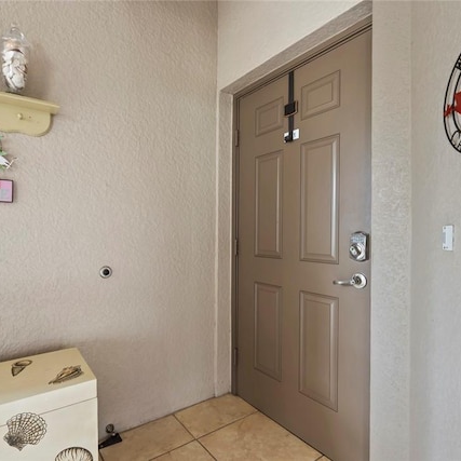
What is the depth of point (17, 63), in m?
1.40
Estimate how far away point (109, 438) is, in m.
1.74
